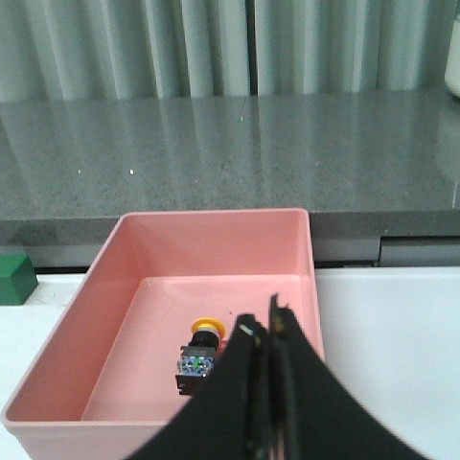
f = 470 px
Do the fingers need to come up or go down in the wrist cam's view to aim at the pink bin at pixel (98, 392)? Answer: Down.
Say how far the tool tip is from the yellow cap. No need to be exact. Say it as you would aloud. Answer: Forty-one centimetres.
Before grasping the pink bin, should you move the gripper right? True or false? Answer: False.
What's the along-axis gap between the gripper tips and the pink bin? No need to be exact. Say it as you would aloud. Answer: Twenty-nine centimetres.
